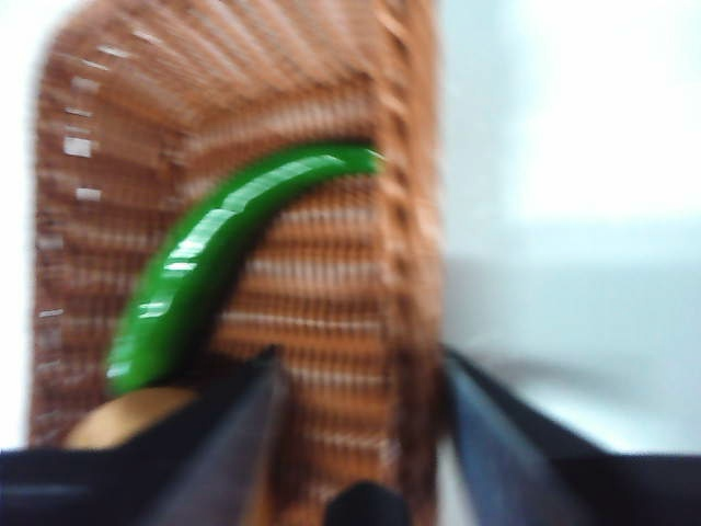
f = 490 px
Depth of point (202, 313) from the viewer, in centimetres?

22.2 cm

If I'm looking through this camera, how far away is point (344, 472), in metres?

0.198 m

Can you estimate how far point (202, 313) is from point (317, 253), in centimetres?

6.0 cm

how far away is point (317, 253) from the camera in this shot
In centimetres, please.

21.2 cm

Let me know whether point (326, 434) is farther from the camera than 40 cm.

No

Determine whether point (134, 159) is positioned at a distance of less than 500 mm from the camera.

Yes

